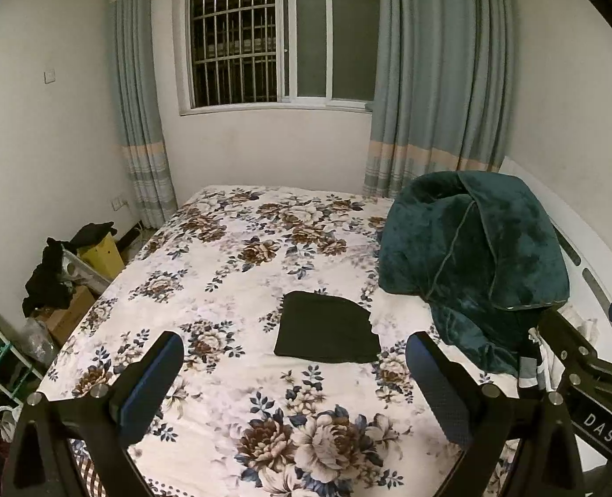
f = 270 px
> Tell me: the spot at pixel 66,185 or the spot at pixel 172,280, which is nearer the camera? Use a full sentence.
Measured from the camera, the closer of the spot at pixel 66,185 and the spot at pixel 172,280 is the spot at pixel 172,280.
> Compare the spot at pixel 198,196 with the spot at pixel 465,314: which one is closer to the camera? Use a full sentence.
Of the two, the spot at pixel 198,196 and the spot at pixel 465,314, the one nearest the camera is the spot at pixel 465,314.
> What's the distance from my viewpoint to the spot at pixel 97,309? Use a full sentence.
The camera sees the spot at pixel 97,309 at a depth of 78.1cm.
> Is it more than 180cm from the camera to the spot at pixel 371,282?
Nope
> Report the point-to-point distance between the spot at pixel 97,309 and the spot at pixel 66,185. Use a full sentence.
As the crow flies, the spot at pixel 97,309 to the spot at pixel 66,185 is 112.8cm.
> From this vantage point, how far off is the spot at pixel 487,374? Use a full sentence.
From where the picture was taken, the spot at pixel 487,374 is about 63.2cm away.
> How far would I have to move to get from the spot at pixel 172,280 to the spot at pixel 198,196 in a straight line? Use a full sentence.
The estimated distance from the spot at pixel 198,196 to the spot at pixel 172,280 is 71.7cm.
